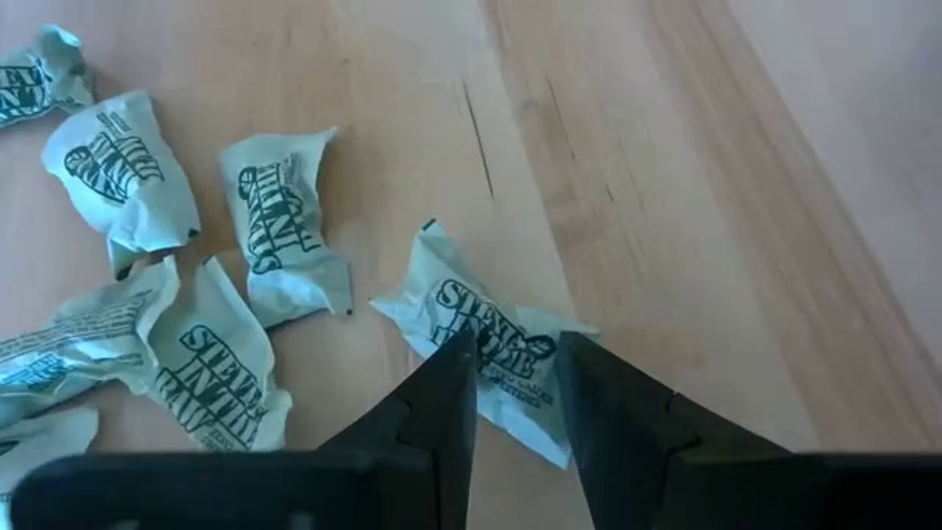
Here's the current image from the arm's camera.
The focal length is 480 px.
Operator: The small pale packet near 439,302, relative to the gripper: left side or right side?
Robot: left
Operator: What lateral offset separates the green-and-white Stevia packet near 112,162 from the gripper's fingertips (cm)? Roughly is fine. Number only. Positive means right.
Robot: -10
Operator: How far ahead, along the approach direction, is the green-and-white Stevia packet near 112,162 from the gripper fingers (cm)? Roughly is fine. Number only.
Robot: 2
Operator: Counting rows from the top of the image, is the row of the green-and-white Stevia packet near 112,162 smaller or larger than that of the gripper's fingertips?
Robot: smaller
